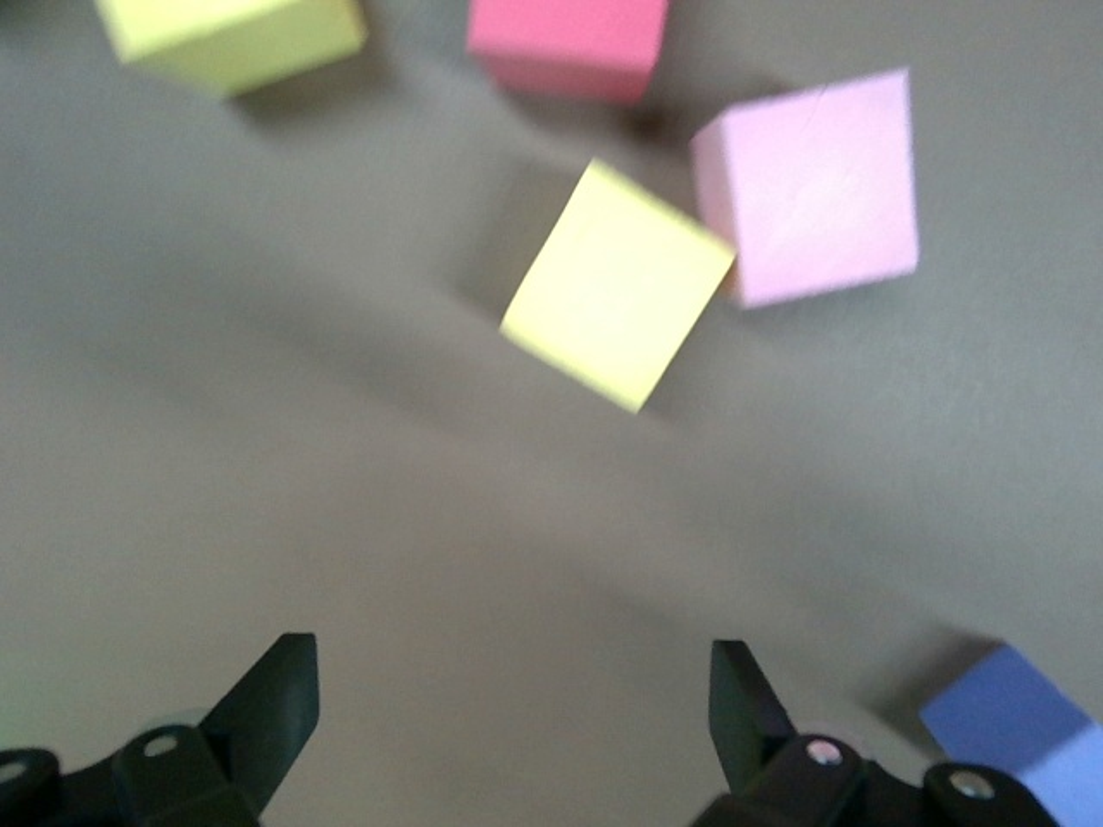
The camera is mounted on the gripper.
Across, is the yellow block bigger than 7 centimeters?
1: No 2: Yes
1
